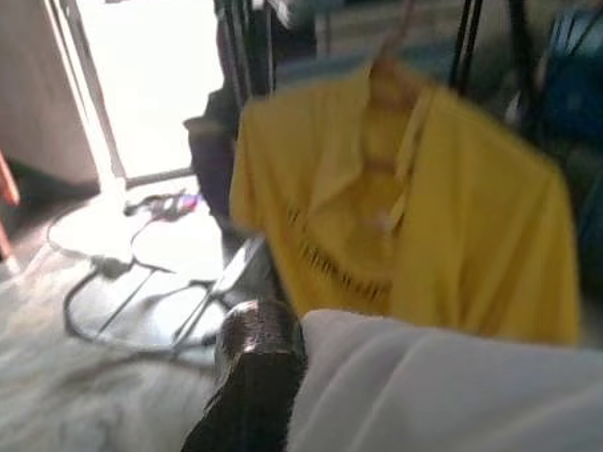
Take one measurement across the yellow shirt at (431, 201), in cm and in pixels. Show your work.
Physical size ≈ 37.5 cm
Edges: (234, 178), (570, 218)
Size in pixels = √((570 − 234)² + (218 − 178)²) = 338 px
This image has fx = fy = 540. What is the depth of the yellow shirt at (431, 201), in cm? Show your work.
Depth = focal length × physical size ÷ size in pixels = 540 × 37.5 ÷ 338 = 59.9 cm
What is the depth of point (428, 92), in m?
0.535
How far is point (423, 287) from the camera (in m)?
0.579
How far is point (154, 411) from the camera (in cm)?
126.3
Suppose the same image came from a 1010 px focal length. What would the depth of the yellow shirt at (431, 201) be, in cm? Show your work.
Depth = focal length × physical size ÷ size in pixels = 1010 × 37.5 ÷ 338 = 112.1 cm
